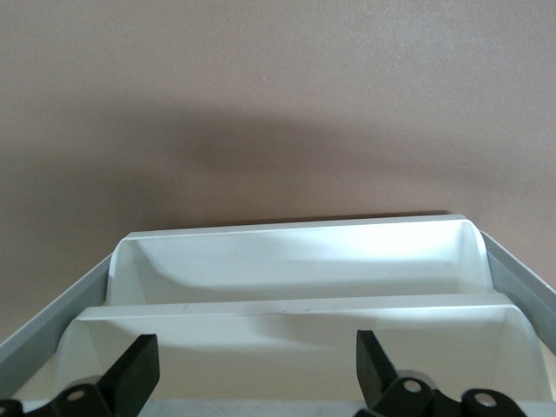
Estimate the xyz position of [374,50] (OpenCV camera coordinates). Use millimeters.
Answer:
(60, -102, 212)

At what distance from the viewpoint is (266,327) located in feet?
0.616

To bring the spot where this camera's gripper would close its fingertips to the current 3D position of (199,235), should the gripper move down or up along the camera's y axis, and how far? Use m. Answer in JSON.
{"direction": "up", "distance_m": 0.045}

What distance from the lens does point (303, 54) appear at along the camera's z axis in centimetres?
21.6

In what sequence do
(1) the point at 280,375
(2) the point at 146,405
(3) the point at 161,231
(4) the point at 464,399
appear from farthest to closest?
(3) the point at 161,231, (1) the point at 280,375, (2) the point at 146,405, (4) the point at 464,399

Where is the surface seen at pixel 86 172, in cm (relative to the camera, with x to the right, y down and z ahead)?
(-15.1, -3.1, 25.9)

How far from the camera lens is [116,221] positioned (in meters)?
0.273

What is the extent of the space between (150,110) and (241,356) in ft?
0.577

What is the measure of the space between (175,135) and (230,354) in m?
0.153

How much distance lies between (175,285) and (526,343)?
0.228 m

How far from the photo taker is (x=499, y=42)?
0.667 feet

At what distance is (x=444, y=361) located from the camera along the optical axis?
0.183 metres

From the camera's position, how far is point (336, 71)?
0.715 feet

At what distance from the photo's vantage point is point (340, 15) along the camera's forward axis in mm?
206

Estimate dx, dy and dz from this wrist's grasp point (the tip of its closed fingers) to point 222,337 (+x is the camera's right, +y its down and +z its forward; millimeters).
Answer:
(-23, 10, 28)

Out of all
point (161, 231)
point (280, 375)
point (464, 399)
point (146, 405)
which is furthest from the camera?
point (161, 231)

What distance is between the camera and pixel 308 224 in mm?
244

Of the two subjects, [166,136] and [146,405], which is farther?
[166,136]

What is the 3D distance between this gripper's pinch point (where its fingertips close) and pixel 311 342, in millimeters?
38

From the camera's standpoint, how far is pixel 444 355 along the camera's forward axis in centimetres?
18.2

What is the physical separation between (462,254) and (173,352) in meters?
0.198

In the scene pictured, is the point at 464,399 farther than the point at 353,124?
No

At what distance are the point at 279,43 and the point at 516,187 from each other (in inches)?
7.52

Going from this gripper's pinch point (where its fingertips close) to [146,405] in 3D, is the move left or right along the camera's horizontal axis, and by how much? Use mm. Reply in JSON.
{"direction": "left", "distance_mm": 44}

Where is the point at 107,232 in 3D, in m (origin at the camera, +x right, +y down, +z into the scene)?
(-0.144, 0.017, 0.278)
